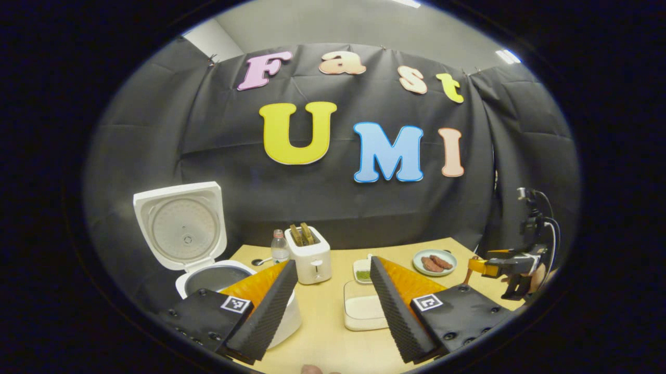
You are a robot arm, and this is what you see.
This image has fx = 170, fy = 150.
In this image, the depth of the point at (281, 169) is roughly 28.8 in.
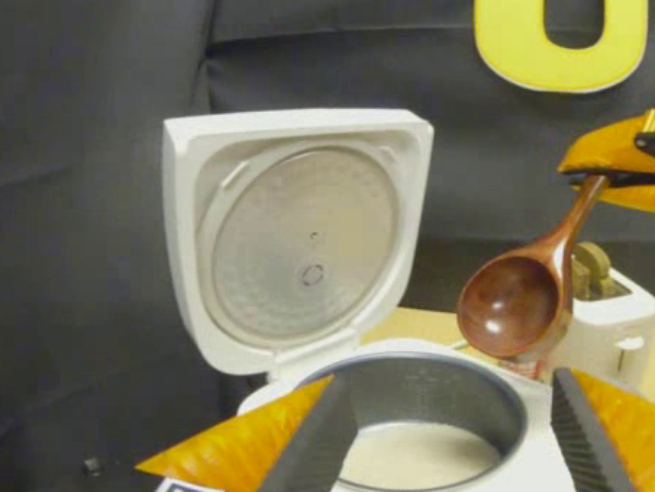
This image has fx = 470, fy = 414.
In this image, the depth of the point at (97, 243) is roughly 29.3 in.
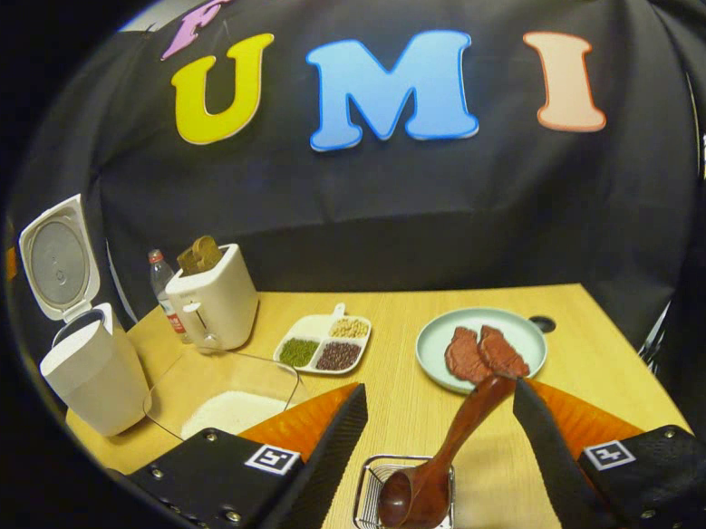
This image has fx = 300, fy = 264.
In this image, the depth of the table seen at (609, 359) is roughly 11.6 in.
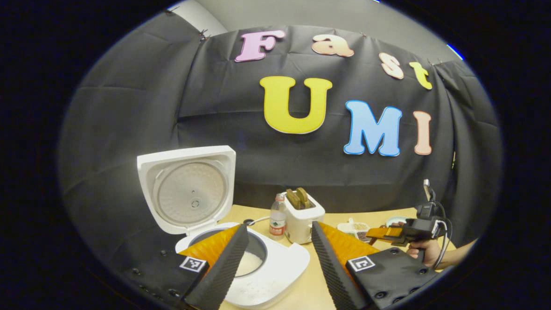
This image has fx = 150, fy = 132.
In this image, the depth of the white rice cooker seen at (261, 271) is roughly 9.5 in.
